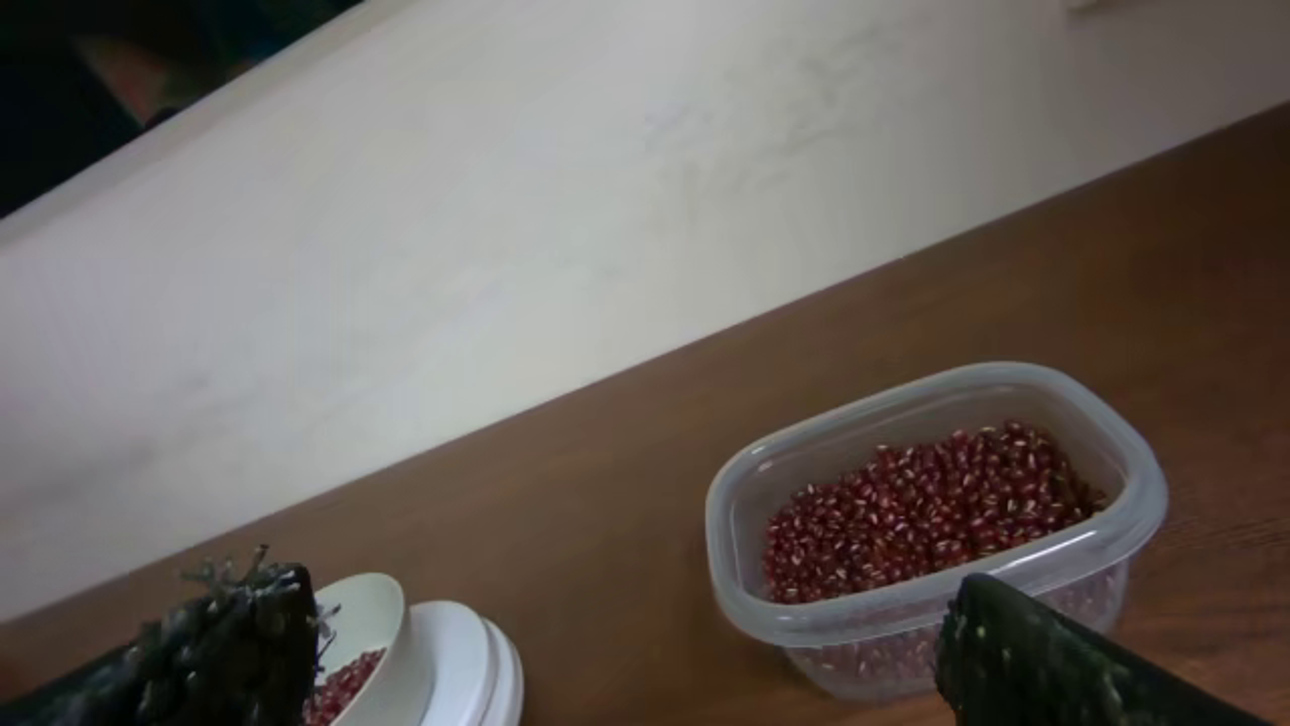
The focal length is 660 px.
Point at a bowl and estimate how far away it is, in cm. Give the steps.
Pixel: (857, 638)
Opposite edges: (720, 603), (1154, 458)
Apparent size = sqrt((1154 - 720)^2 + (603 - 458)^2) = 458 px
Physical size: about 15.5 cm
Distance = focal length * physical size / apparent size = 660 * 15.5 / 458 = 22.3 cm
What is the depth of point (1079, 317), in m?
0.41
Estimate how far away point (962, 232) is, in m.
0.59
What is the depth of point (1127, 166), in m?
0.56
